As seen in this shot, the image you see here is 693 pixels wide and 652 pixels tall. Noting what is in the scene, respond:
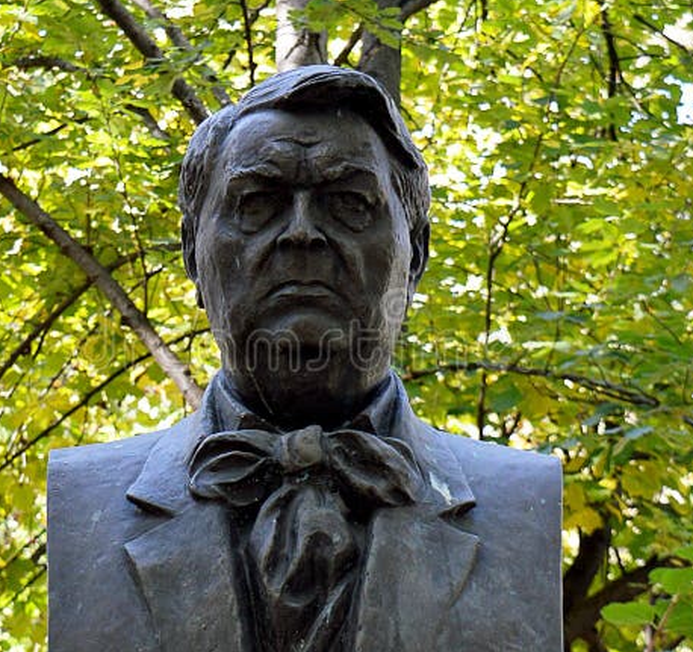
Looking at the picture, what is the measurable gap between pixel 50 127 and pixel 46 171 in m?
0.29

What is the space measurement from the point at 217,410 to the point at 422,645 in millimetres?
599

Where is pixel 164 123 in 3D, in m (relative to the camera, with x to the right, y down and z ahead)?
(-0.72, -0.80, 6.58)

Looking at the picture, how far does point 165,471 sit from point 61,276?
325 cm

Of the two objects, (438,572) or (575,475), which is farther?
(575,475)

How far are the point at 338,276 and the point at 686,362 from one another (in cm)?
239

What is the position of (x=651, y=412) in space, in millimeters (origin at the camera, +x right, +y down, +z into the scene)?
(919, 260, 5067)

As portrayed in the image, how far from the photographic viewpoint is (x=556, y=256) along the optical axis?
248 inches

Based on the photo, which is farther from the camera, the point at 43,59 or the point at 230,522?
the point at 43,59

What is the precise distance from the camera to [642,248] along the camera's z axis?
5374 millimetres

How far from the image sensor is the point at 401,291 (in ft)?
9.76

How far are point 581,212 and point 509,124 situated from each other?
423mm

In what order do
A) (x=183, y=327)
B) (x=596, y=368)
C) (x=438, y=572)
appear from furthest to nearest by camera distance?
(x=183, y=327), (x=596, y=368), (x=438, y=572)

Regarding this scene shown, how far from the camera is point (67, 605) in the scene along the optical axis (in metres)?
2.81

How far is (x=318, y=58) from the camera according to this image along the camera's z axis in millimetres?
5110

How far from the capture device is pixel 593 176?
5.79 m

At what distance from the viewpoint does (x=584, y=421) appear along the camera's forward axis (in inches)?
209

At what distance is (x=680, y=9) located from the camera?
244 inches

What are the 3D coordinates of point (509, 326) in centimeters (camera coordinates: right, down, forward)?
(55, 0, 572)

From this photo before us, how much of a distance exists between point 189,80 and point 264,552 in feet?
8.81

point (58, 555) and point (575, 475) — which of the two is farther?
point (575, 475)

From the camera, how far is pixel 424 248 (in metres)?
3.16

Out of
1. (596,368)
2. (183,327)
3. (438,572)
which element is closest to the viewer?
(438,572)
